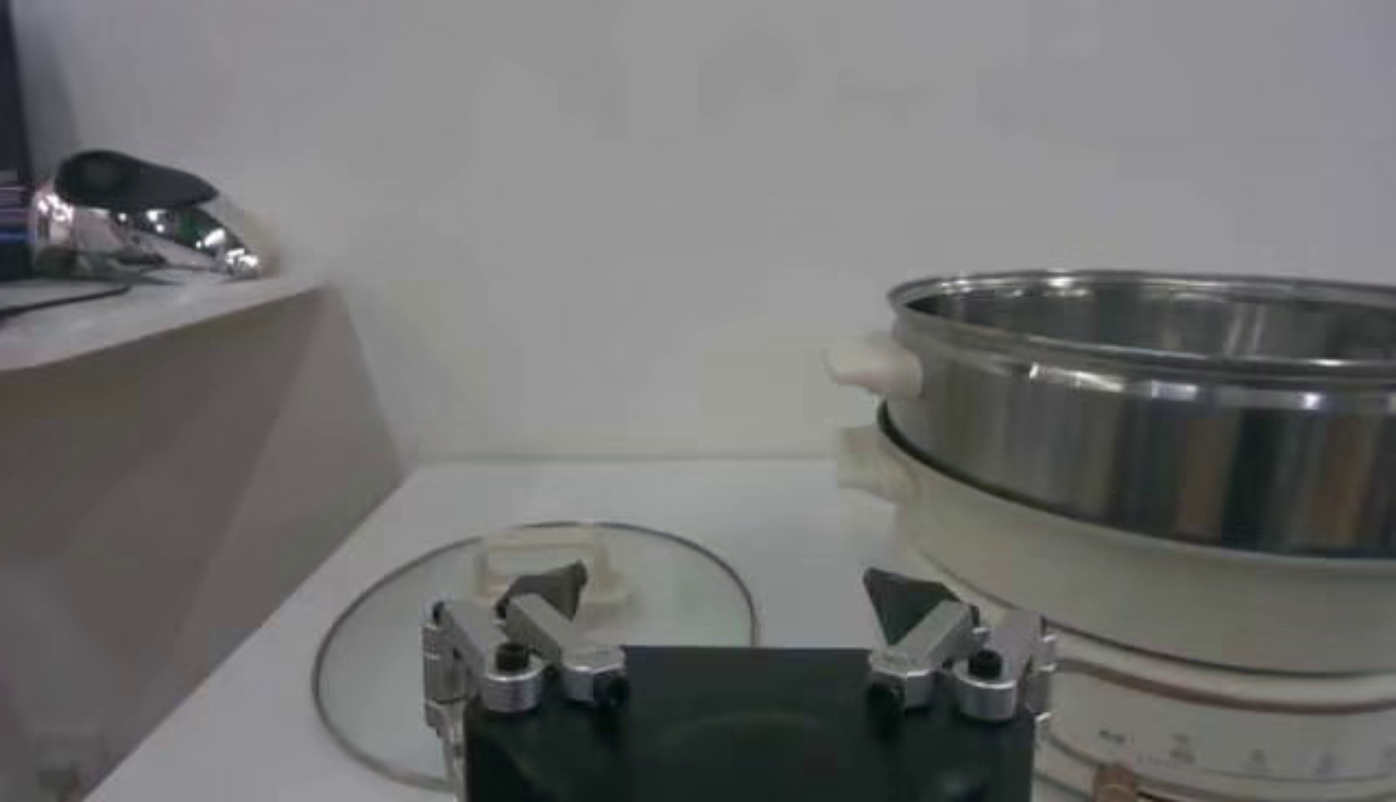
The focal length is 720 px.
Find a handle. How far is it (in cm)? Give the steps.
Location: (869, 362)
Edge pixels: (825, 365), (919, 365)
Span in pixels = 919 - 825 = 94 px
Actual span ≈ 4.6 cm
Distance = focal length × actual span / span in pixels = 720 × 4.6 / 94 = 35.2 cm
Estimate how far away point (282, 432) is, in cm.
77.4
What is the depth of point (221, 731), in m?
0.409
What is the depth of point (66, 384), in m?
0.757
